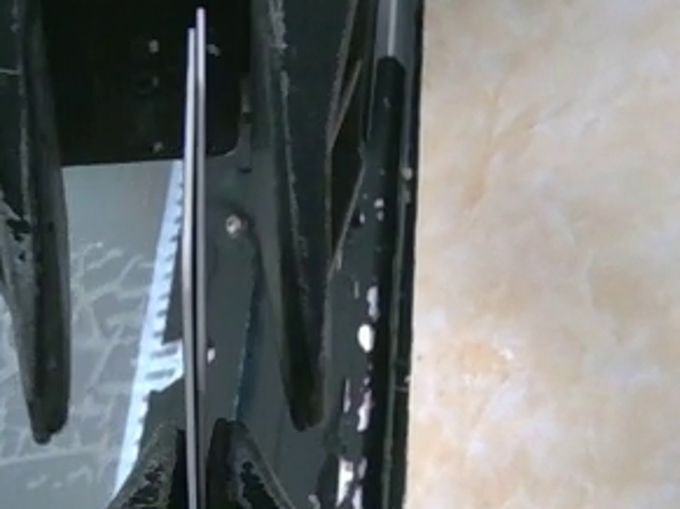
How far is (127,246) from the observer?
515mm

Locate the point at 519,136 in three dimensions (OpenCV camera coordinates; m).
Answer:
(0.071, -0.047, 0.421)

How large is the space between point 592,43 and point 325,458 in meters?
0.198

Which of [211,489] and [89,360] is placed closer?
[211,489]

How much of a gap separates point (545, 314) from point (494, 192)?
0.062m

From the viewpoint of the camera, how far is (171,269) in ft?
1.601

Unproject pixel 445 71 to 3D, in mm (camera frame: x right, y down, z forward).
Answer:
(45, -81, 462)

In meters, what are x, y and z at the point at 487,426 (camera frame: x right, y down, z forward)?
(0.051, 0.061, 0.365)

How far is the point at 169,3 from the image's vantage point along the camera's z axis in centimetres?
19.0

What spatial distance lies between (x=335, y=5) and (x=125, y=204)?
1.288 ft

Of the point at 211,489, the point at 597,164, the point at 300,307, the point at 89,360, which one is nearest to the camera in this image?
the point at 211,489

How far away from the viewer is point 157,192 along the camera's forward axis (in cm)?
52.2

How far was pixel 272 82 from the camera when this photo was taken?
0.158 m

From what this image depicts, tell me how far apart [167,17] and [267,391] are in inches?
9.96

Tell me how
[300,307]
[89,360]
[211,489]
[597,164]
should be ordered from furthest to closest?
[89,360], [597,164], [300,307], [211,489]

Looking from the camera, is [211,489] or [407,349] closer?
[211,489]

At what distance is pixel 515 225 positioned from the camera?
0.400 metres

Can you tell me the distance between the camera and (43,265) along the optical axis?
0.146 m

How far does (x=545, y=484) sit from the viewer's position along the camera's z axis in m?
0.344

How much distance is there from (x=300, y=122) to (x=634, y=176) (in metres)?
0.255

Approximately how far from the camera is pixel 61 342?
146 mm

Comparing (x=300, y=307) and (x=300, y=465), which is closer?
(x=300, y=307)

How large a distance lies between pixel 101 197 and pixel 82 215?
1.5 cm
